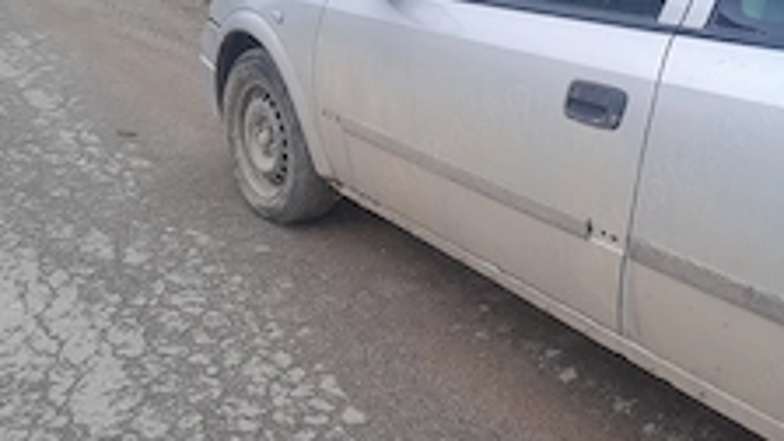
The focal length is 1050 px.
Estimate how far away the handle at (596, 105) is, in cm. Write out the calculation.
Edges: (565, 96), (624, 113)
True size ≈ 12.0 cm
Size in pixels = √((624 - 565)² + (113 - 96)²) = 61 px
Distance from the camera = focal length · true size / size in pixels = 1050 · 12.0 / 61 = 206.6 cm
